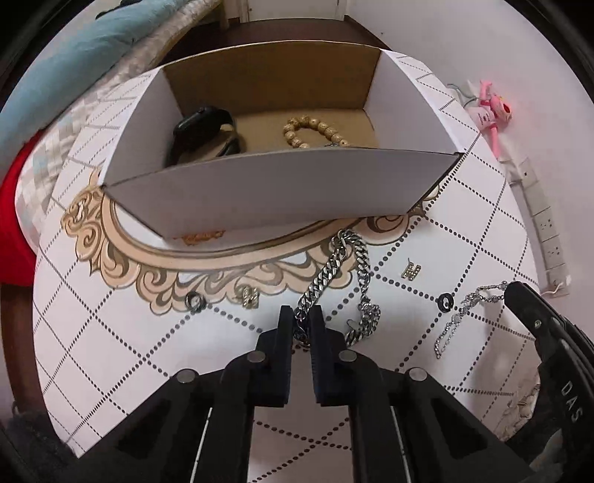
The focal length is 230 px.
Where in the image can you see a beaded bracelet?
[317,126]

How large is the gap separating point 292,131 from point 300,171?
0.294 feet

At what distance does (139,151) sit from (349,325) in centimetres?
16.4

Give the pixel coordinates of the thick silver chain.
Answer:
[322, 278]

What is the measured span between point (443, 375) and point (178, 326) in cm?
18.2

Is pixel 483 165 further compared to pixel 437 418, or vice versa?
pixel 483 165

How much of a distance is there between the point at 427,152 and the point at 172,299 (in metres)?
0.165

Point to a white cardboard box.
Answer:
(282, 185)

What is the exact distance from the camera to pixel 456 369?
11.9cm

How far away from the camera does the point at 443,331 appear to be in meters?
0.128

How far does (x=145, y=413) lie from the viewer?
4.1cm

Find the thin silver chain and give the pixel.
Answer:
[456,319]

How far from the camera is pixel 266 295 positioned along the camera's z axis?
132mm

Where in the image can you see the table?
(111, 353)

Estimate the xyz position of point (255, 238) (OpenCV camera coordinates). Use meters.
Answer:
(-0.027, -0.009, 0.142)

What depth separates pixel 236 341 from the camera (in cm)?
12.4

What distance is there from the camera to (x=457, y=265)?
5.58 inches

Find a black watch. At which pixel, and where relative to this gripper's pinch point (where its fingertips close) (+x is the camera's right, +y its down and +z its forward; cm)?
[202, 128], offset (-7.3, -12.9, 1.3)

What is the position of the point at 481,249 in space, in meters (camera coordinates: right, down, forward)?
(0.153, -0.003, 0.146)

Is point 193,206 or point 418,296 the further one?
point 418,296

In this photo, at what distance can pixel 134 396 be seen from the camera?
0.347ft

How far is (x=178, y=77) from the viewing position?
0.119 meters

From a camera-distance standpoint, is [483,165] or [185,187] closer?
[185,187]
